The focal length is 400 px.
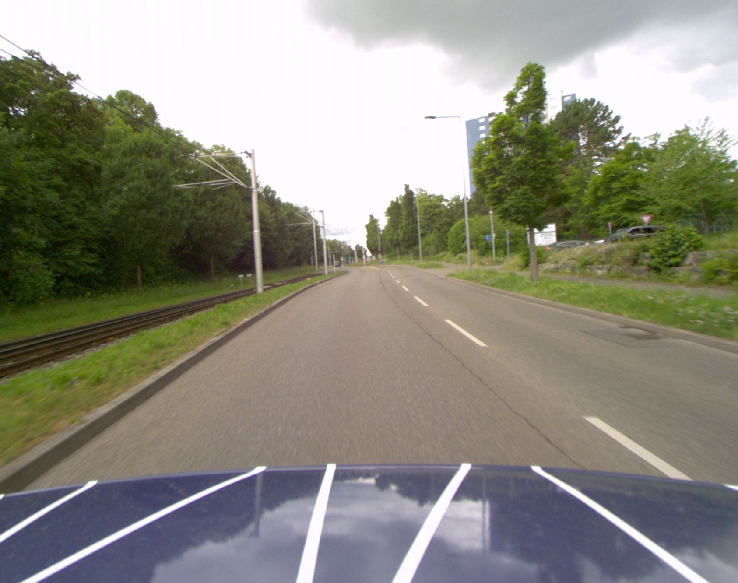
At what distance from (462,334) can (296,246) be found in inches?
2233

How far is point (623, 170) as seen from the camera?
4054cm

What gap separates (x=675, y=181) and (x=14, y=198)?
45.5 m

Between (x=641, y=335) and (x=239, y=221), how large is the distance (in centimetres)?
3065

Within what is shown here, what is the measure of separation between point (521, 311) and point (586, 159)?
43.4 metres

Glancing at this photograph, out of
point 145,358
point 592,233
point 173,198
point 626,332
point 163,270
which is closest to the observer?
point 145,358

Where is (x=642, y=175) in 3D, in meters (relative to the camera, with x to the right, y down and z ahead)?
(25.54, -11.07, 39.78)

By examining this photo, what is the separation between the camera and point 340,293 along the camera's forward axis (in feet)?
64.2

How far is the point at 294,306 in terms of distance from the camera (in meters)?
14.5

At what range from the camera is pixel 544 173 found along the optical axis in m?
14.5

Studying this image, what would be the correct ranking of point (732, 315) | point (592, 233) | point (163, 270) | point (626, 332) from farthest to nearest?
point (592, 233) → point (163, 270) → point (626, 332) → point (732, 315)

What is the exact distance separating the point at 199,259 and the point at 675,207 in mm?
45202

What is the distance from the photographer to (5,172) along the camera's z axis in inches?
675

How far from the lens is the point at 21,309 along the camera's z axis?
58.4ft

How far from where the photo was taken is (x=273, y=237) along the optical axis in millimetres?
49405

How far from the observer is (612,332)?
8635 millimetres

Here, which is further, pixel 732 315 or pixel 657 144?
pixel 657 144

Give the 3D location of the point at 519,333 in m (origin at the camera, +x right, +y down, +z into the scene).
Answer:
(3.09, 0.85, 8.84)

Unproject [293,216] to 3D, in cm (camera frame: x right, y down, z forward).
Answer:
(-1291, -1231, 6387)

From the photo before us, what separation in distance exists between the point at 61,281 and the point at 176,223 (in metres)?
7.33

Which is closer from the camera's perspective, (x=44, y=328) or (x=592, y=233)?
(x=44, y=328)

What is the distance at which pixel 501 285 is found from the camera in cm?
1750

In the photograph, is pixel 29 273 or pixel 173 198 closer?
pixel 29 273
